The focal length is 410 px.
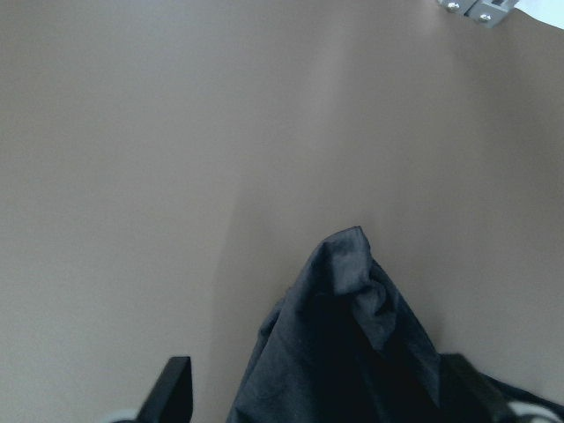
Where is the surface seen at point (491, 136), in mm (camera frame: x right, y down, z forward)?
(196, -73, 385)

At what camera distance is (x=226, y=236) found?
0.31m

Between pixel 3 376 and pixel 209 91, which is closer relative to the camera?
pixel 3 376

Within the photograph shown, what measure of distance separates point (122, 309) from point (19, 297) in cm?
6.6

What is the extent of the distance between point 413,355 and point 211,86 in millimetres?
265

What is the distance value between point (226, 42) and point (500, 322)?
0.33m

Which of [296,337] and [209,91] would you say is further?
[209,91]

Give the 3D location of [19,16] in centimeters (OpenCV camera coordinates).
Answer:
(-22.2, -16.7, 34.3)

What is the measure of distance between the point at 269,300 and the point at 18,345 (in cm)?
16.5

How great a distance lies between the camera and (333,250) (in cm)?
26.7

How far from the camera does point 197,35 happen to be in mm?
368

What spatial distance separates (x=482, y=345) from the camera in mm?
318

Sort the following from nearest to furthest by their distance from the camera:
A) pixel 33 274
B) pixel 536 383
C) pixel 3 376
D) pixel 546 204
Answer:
1. pixel 3 376
2. pixel 33 274
3. pixel 536 383
4. pixel 546 204

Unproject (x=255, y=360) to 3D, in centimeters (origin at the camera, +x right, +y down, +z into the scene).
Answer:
(-1.9, 10.0, 27.9)

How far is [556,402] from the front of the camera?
1.027 feet

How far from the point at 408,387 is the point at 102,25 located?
1.235ft

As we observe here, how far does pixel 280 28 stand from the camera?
1.261 feet

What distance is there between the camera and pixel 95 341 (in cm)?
26.9

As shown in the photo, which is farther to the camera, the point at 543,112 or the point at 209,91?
the point at 543,112

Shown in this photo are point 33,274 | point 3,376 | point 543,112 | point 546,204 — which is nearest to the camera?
point 3,376

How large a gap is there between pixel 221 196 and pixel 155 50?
5.75 inches

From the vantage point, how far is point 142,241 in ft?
0.97

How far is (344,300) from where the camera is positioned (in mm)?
272
